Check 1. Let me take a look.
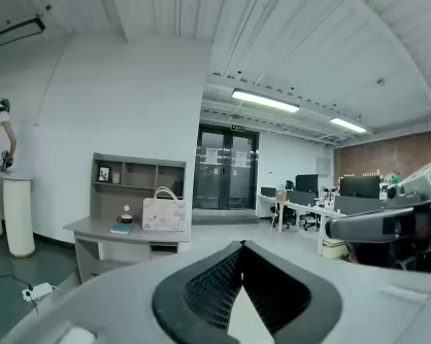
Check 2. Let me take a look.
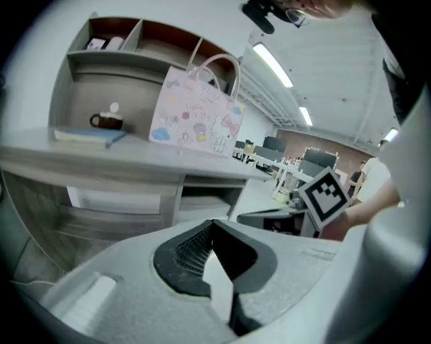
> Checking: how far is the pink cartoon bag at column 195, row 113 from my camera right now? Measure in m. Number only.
0.33
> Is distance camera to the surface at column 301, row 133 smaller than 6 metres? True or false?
True
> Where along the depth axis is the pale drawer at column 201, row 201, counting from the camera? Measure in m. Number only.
0.34
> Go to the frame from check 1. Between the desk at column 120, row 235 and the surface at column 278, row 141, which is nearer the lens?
desk at column 120, row 235
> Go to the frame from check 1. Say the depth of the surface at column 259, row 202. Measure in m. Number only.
4.21
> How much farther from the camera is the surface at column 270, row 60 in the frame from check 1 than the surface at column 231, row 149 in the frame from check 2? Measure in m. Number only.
1.38
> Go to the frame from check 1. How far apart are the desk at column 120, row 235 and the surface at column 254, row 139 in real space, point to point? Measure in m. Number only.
4.02
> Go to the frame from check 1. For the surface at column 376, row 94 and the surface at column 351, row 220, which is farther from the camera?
surface at column 376, row 94
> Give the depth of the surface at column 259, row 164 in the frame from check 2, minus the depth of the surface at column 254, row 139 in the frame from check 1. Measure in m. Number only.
-1.23
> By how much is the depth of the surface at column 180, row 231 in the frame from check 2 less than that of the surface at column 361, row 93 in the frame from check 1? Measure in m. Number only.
1.82
